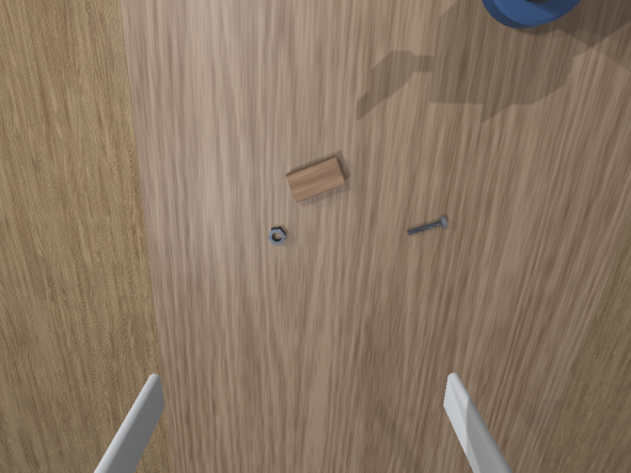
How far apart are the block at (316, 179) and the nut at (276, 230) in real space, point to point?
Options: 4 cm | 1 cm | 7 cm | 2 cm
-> 7 cm
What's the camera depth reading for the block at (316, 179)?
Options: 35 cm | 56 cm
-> 35 cm
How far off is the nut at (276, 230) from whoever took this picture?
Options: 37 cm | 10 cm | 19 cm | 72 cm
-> 37 cm
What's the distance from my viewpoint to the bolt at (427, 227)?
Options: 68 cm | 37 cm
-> 37 cm
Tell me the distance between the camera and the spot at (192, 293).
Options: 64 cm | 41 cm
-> 41 cm
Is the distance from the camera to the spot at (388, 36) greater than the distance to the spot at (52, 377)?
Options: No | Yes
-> No
